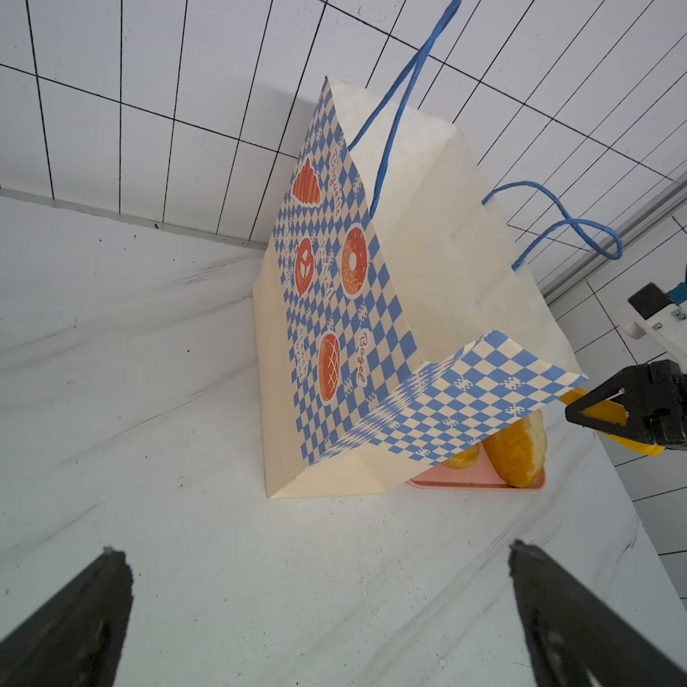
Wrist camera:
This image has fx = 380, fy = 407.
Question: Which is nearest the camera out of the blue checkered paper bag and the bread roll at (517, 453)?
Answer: The blue checkered paper bag

